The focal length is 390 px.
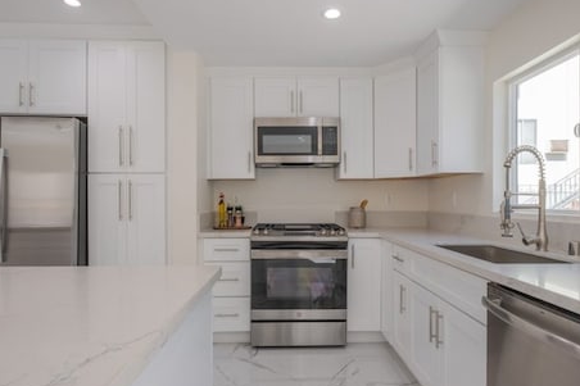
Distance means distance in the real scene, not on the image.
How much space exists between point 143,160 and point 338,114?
164cm

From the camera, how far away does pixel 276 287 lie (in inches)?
116

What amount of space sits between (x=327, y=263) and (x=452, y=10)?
1.86 metres

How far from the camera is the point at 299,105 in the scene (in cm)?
337

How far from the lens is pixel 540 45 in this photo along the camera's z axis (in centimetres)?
209

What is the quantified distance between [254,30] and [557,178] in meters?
2.03

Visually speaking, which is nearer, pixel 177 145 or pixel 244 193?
pixel 177 145

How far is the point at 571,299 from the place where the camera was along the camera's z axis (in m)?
1.00

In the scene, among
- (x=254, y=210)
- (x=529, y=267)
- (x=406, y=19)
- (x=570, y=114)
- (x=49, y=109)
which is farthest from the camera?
(x=254, y=210)

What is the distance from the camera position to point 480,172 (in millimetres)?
2656

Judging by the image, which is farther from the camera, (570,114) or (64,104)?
(64,104)

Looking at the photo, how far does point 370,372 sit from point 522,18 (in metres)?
2.35

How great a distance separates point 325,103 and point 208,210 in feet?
4.52

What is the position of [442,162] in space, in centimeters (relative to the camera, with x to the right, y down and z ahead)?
(104, -21, 266)

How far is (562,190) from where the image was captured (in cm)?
204

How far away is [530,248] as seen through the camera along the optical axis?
6.55 feet

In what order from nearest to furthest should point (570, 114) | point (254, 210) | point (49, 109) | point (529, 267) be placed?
1. point (529, 267)
2. point (570, 114)
3. point (49, 109)
4. point (254, 210)

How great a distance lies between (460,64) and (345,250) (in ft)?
5.05

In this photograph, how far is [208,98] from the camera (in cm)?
337

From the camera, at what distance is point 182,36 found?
278cm

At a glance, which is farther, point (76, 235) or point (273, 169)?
point (273, 169)

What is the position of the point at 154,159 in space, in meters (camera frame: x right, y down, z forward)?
(-1.04, -0.25, 3.02)

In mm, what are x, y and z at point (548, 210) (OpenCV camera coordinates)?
(1422, 101, 2116)
